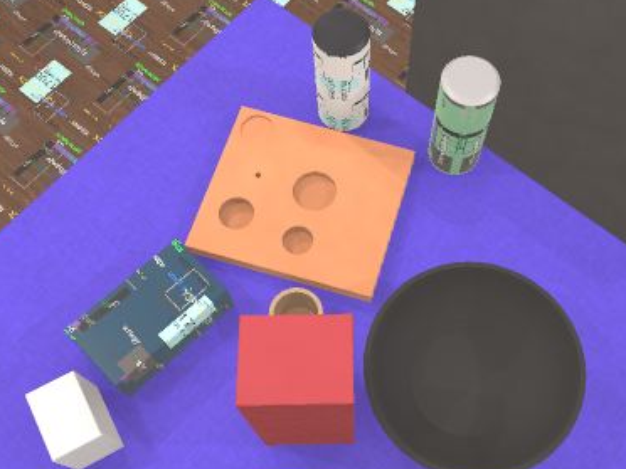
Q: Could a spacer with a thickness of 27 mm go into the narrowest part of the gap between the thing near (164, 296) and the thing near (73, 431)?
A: no
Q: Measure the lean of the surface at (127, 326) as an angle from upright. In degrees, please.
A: 90
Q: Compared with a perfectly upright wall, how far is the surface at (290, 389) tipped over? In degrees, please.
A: 90
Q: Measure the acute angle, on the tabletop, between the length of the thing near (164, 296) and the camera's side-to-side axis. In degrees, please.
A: 43
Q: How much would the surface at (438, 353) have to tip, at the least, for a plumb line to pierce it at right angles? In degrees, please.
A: 0
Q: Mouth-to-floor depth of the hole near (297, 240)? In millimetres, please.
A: 13
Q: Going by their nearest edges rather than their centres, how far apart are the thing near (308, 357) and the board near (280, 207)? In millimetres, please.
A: 72
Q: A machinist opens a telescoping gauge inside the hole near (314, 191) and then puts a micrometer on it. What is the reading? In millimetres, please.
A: 44
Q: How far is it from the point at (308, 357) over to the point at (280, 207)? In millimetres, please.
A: 260
